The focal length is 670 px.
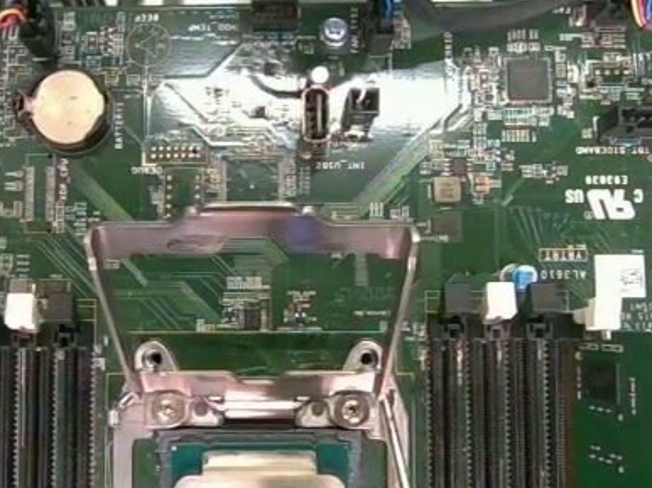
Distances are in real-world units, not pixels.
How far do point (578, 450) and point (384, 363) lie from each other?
1.99 inches

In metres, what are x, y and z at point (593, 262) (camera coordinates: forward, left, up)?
(0.183, -0.070, -0.005)

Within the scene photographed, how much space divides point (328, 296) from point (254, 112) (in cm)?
5.3

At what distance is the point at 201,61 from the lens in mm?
182

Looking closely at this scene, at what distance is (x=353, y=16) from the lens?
0.611 feet

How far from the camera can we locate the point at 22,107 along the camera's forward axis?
0.554 feet

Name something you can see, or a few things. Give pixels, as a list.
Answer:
- cpu cover (254, 225)

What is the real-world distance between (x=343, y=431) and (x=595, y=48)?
0.122 metres

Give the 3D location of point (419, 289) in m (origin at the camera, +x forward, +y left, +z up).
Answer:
(0.178, -0.024, -0.012)

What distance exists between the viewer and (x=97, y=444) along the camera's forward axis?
16.5 cm

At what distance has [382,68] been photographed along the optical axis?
0.608ft

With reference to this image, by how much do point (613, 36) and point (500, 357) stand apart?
9.2 centimetres

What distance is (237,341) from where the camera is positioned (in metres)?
0.173

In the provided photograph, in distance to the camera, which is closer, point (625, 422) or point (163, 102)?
point (625, 422)

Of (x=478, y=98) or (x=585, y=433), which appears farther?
(x=478, y=98)

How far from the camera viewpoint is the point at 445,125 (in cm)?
18.4

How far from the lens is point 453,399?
17.4 cm
